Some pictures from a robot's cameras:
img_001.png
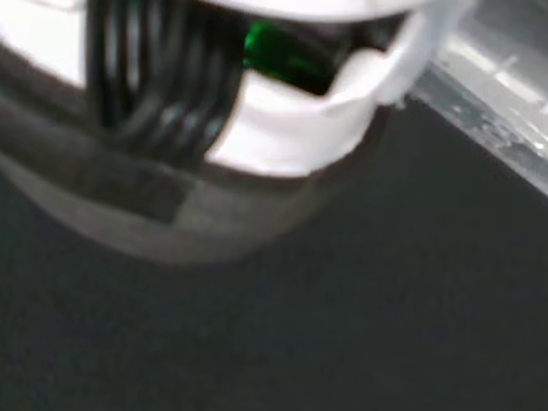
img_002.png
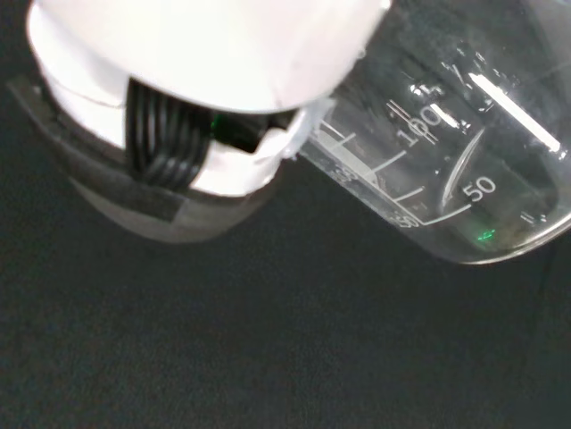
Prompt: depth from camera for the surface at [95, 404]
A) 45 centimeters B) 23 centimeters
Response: B)

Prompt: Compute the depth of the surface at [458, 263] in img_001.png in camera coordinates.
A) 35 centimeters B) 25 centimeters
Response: B)

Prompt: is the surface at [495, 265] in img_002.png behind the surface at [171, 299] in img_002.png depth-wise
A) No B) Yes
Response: B)

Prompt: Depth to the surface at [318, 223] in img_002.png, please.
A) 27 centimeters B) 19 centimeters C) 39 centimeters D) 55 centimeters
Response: A)

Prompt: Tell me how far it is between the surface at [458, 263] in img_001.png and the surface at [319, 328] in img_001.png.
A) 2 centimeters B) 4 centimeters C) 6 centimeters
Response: B)

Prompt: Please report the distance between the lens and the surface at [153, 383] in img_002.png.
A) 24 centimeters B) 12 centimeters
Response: A)

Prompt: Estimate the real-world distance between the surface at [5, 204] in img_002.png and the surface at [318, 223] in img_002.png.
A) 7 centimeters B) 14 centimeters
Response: B)

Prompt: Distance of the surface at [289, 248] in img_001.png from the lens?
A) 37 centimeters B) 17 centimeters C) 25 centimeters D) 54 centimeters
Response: C)

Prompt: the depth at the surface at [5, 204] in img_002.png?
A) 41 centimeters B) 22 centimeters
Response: B)

